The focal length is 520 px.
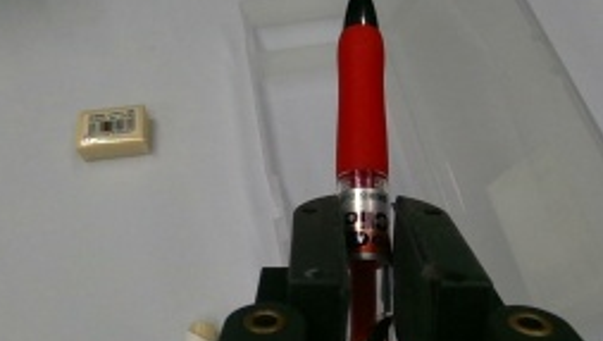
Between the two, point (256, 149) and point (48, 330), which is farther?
point (256, 149)

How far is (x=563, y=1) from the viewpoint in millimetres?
308

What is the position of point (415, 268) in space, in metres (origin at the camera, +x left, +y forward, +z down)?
(-0.017, 0.074, 0.014)

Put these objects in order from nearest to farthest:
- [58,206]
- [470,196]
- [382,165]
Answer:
[382,165] < [470,196] < [58,206]

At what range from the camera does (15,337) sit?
0.212 m

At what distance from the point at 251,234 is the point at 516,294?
0.370 ft

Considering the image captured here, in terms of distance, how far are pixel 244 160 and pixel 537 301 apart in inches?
5.70

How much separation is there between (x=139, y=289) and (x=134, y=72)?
0.413ft

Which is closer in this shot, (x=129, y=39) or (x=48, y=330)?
(x=48, y=330)

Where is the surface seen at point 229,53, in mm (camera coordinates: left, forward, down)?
(40, 293, -65)

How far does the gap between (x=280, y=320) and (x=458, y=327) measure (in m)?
0.023

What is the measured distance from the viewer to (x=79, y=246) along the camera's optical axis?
233 mm

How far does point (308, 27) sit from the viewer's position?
0.996ft

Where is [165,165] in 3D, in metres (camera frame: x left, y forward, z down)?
(0.066, 0.255, -0.002)

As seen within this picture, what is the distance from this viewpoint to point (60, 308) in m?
0.218

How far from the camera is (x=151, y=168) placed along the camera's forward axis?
25.4 cm

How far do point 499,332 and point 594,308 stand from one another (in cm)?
11.2

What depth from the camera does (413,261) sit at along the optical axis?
7.6cm

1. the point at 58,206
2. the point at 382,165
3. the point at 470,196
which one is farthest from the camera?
the point at 58,206

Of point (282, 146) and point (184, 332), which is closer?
point (184, 332)

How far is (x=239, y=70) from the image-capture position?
0.287 m

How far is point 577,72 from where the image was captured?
0.279 metres
